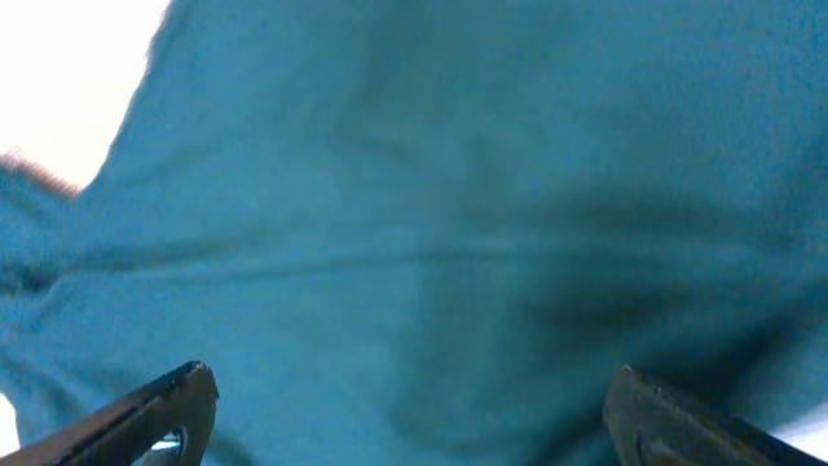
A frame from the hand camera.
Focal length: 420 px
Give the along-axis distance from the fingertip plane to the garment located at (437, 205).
That'd be 13.4 centimetres.
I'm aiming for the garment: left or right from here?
Should be right.
